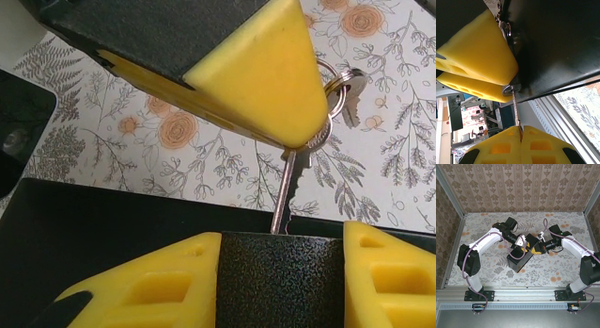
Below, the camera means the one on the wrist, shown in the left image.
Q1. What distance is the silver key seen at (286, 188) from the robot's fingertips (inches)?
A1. 0.6 in

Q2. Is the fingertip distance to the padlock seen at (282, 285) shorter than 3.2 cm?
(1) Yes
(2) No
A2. (1)

